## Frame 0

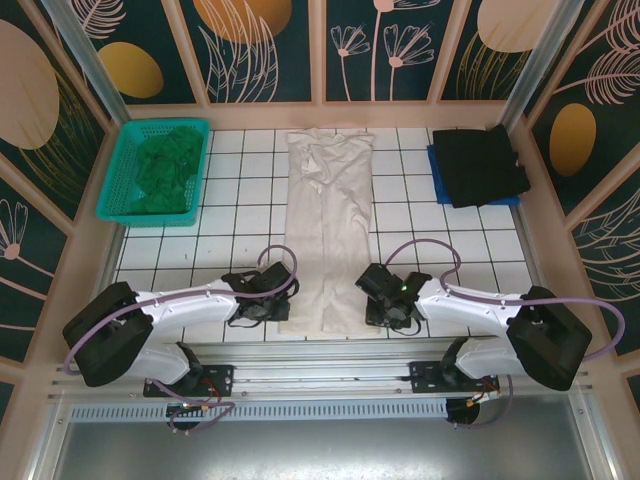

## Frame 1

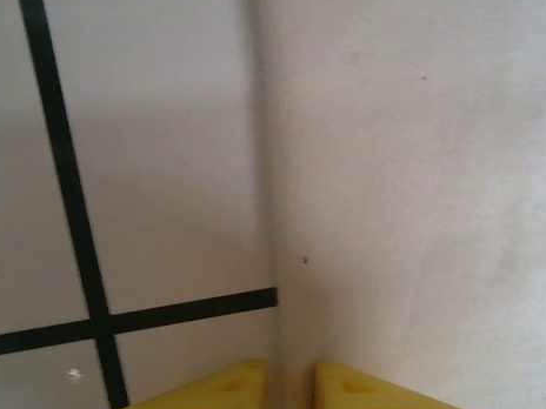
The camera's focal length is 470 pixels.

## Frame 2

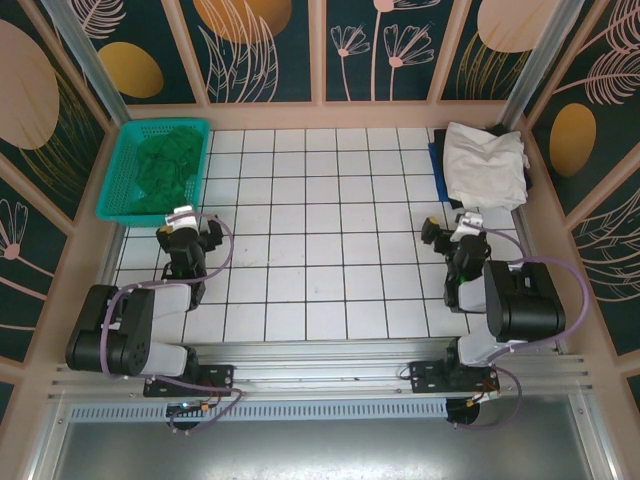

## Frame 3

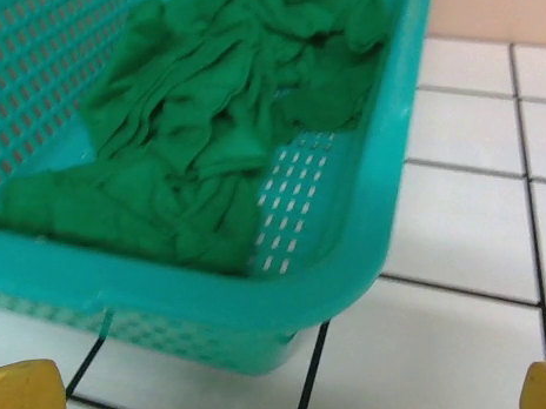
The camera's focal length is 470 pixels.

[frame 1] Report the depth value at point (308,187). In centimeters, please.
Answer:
8.6 cm
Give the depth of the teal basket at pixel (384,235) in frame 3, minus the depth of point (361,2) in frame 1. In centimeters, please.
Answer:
3.6 cm
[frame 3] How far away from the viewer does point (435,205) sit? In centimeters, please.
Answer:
27.3 cm
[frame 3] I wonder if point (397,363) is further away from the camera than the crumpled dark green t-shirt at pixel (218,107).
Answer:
no
